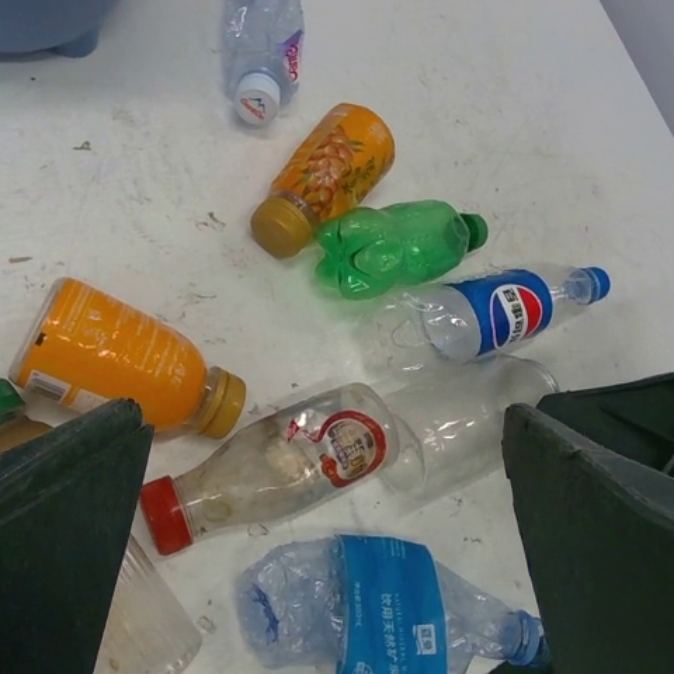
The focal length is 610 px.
If the image were flipped so that left becomes right, which side of the orange bottle seen at <103, 351> would the green bottle seen at <396, 245> be on, left or right? left
Suppose the left side of the image were blacked out. Would the orange bottle seen at <103, 351> be hidden? yes
Pushed sideways the long way to the frame's border, which border does the blue-capped bottle seen at <466, 319> hit, right or left? left
Taking the top-left corner as the origin, which would have the minimum y pixel coordinate, the green bottle seen at <396, 245> or the orange bottle seen at <103, 351>? the green bottle
